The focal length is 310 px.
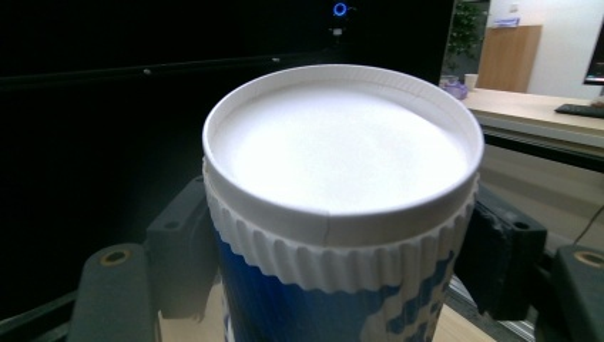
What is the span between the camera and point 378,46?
4.176 feet

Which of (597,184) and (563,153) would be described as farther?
(597,184)

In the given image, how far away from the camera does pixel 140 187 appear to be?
1.225 m

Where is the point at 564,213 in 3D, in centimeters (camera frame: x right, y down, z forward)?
(109.8, 17.2, 127.4)

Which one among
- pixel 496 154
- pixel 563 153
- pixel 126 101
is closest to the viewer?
pixel 563 153

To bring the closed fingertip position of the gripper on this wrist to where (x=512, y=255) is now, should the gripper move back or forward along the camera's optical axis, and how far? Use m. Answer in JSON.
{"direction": "back", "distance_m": 0.041}

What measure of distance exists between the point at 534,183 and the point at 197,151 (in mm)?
1463

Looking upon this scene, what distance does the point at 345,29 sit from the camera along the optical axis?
1347 mm

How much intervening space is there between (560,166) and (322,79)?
1.565 meters

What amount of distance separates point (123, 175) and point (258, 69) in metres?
0.685

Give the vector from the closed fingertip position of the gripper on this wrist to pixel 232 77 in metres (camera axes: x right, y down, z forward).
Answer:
(-0.284, -0.390, 1.139)

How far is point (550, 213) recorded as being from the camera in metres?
1.322

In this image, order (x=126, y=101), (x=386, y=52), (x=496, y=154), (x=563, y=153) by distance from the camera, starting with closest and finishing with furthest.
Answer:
1. (x=563, y=153)
2. (x=126, y=101)
3. (x=386, y=52)
4. (x=496, y=154)

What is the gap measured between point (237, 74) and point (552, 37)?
12.693ft

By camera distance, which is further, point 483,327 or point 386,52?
point 386,52

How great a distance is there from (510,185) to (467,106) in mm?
439

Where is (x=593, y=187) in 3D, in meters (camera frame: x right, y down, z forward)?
(1.120, 0.060, 1.176)

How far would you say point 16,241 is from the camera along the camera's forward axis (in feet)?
3.544

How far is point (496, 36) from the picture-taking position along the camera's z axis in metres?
3.689

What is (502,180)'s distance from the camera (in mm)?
1461

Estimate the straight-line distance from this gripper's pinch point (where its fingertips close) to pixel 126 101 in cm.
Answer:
121.2

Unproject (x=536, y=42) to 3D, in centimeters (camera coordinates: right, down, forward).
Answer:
(268.1, -147.6, 348.8)

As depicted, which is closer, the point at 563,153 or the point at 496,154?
the point at 563,153

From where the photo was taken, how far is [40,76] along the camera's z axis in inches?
38.64

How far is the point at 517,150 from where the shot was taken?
1052mm

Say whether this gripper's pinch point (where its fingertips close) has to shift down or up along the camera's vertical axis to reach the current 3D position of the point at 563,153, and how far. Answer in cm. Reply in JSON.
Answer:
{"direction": "up", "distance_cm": 6.5}

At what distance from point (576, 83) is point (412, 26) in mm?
3324
